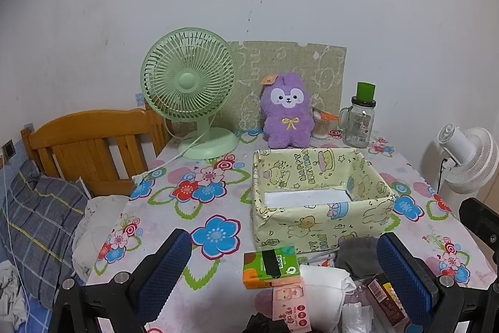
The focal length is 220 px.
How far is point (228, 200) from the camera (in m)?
0.415
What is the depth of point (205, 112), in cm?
48.0
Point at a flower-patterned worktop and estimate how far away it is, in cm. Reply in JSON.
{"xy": [209, 196], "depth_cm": 42.3}
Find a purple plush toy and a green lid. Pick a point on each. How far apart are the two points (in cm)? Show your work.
Purple plush toy: at (288, 111), depth ≈ 57.4 cm
Green lid: at (365, 91), depth ≈ 55.1 cm
Difference in the image plane ≈ 21.9 cm
Depth difference = 57.4 − 55.1 = 2.3 cm
Total distance = √(difference in the image plane² + depth difference²) = √(21.9² + 2.3²) = 22.0 cm
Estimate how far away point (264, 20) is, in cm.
53.8
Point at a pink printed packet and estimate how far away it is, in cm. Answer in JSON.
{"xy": [292, 307], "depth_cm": 21.1}
